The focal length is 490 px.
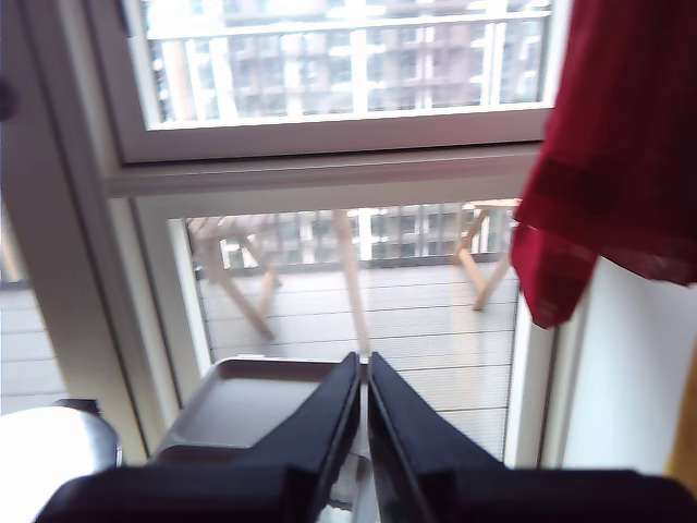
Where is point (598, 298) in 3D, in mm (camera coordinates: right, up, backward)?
(353, -53, -723)

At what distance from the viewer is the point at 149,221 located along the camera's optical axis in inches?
28.56

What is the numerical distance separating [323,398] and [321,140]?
628mm

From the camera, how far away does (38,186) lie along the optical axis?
665 mm

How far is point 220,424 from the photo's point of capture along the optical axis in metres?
0.584

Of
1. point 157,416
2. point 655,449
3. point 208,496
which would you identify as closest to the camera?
point 208,496

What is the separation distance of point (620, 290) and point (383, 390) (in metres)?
0.659

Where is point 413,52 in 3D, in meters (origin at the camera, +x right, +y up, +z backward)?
(0.080, 0.288, -0.687)

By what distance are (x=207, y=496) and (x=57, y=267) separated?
78.3 cm

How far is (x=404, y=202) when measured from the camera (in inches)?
29.08

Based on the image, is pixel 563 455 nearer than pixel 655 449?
No

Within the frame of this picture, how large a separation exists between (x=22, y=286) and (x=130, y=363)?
0.227m

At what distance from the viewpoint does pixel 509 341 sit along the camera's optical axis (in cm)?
95.4

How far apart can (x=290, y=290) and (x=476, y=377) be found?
41.6cm

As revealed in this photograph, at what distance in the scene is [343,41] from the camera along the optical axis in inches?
26.67

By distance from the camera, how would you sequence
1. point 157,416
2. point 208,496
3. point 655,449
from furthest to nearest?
point 157,416, point 655,449, point 208,496

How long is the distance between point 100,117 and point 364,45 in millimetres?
361

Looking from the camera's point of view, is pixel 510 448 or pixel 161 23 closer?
pixel 161 23

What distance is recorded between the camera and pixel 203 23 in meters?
0.658

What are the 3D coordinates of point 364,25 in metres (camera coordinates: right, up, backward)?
(0.012, 0.316, -0.667)

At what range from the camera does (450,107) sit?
2.364ft

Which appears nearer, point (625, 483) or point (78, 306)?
point (625, 483)

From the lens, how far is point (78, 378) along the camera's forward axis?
2.624 feet
